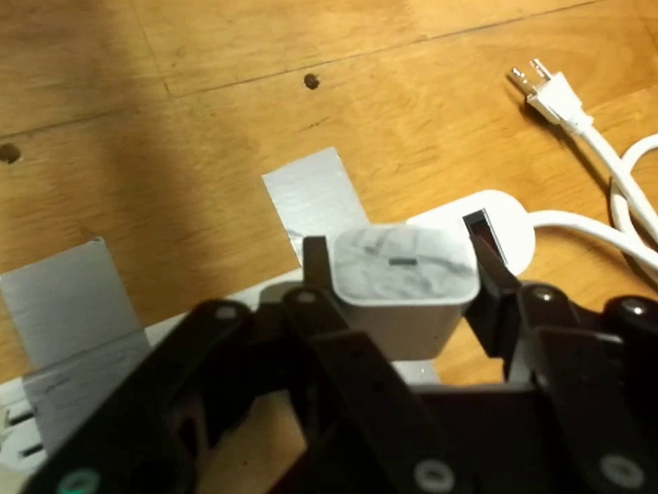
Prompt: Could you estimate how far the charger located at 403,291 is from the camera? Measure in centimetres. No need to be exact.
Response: 15 centimeters

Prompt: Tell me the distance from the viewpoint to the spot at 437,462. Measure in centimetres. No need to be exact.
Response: 7 centimeters

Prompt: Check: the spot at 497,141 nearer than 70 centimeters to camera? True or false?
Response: true

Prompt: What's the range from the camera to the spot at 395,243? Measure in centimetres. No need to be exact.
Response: 16 centimeters

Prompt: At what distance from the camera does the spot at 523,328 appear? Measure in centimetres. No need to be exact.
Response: 12 centimeters

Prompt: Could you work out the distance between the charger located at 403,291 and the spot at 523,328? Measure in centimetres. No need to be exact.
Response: 4 centimeters

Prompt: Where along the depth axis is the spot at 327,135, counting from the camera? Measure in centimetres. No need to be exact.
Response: 28 centimeters

